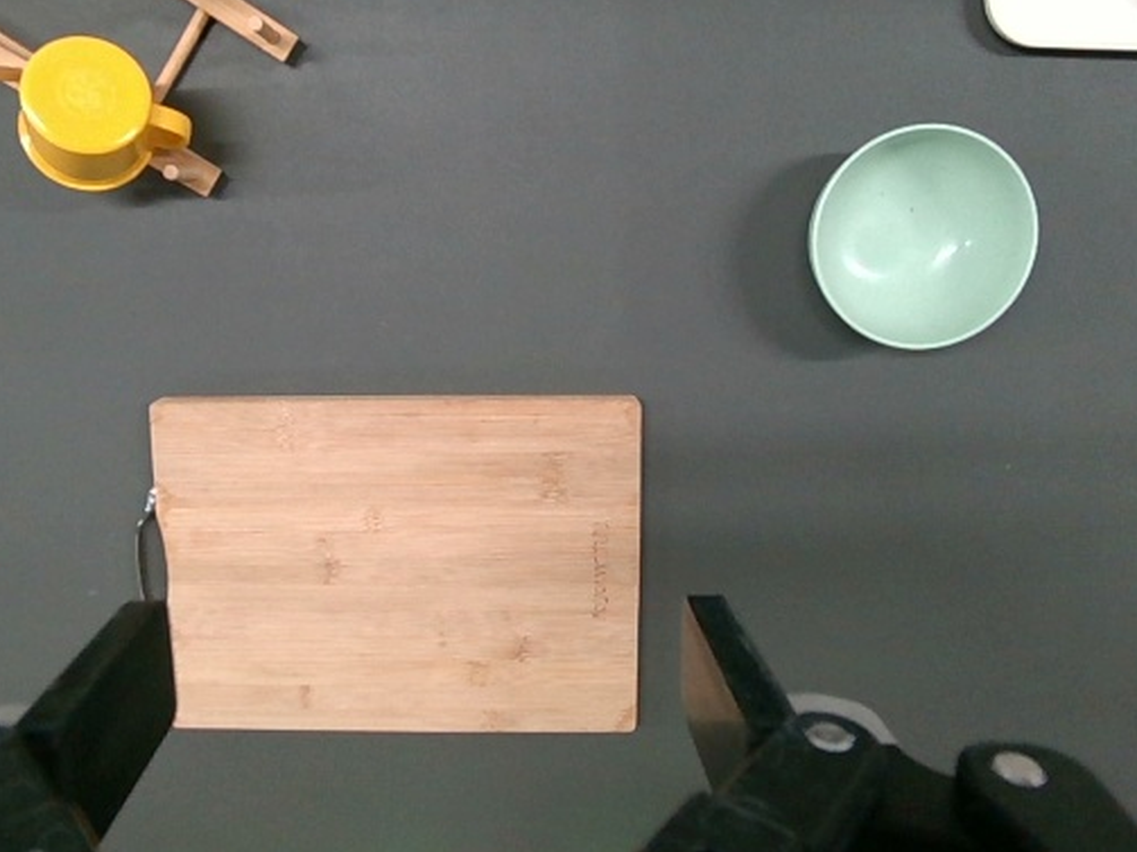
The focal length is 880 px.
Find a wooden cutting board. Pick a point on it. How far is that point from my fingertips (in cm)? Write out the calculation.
Where the fingertips would meet: at (431, 654), depth: about 16.4 cm
Wooden cutting board: at (396, 563), depth: about 60.5 cm
Ahead = object depth - fingertip depth = 60.5 - 16.4 = 44.1 cm
Right of the fingertips: about -5.1 cm
Down from the fingertips: about 10.4 cm
Straight-line distance = sqrt(ahead^2 + right^2 + down^2) = sqrt(44.1^2 + (-5.1)^2 + 10.4^2) = 45.6 cm
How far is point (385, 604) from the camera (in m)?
0.610
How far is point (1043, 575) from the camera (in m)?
0.600
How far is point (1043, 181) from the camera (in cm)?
57.0
